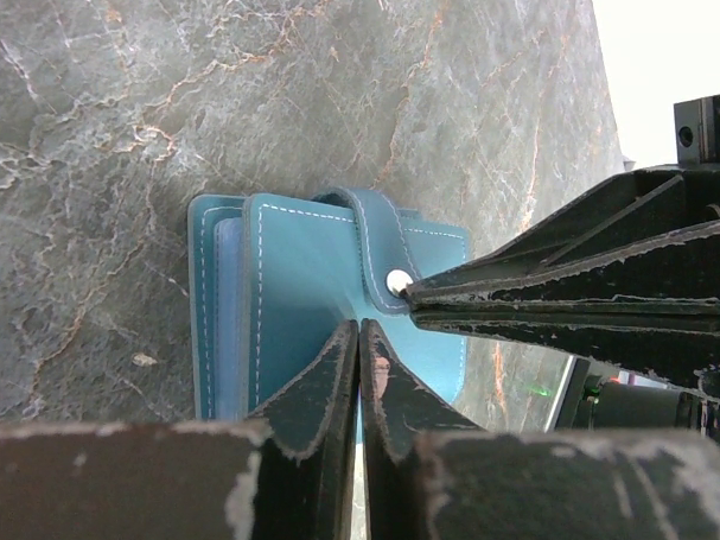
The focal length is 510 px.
Of the two, pixel <189, 375> and pixel <593, 204>, which one is farther back?
pixel <593, 204>
Tell me the distance from the camera to pixel <564, 67>. Roughly is fine.
369 mm
How far apart, point to point, are pixel <567, 51> and pixel <96, 226>? Roughly is fine.
370 mm
Along the viewing direction, how far away is pixel <96, 226>? Roughly is fine.
115 mm
